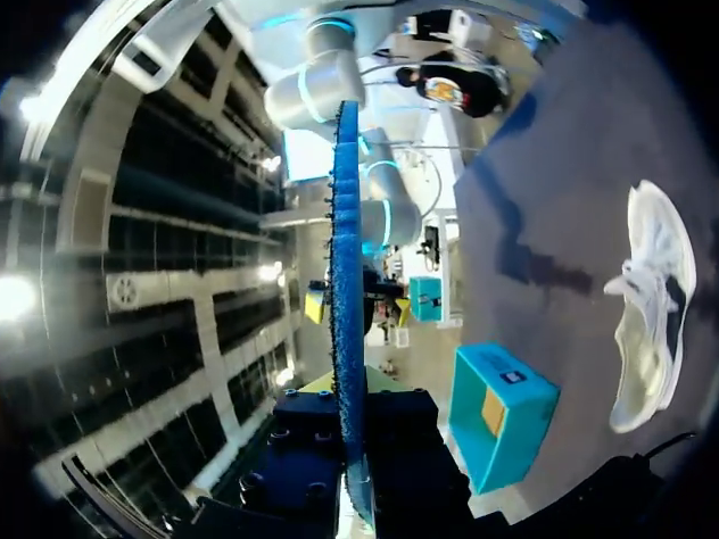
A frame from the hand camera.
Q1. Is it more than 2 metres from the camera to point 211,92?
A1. Yes.

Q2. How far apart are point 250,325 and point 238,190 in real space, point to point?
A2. About 3.81 metres.

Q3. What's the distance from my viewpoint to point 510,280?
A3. About 0.58 metres.

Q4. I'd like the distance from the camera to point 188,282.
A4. About 4.29 metres.

